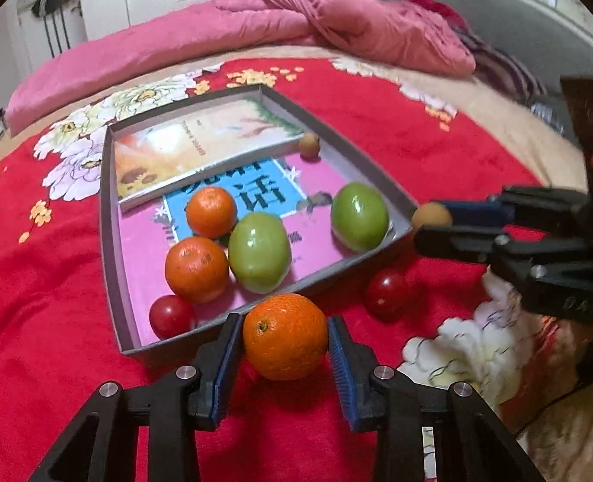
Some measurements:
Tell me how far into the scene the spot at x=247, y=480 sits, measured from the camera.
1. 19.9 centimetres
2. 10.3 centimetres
2. 10.3 centimetres
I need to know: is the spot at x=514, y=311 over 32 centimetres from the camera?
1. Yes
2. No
2. No
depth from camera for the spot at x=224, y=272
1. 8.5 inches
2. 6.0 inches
2. 6.0 inches
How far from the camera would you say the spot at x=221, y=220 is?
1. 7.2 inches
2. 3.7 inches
1. 7.2 inches
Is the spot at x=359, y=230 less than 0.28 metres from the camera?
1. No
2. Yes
2. Yes
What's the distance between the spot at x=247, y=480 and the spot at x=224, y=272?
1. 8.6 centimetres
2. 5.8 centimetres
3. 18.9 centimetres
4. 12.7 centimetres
4. 12.7 centimetres
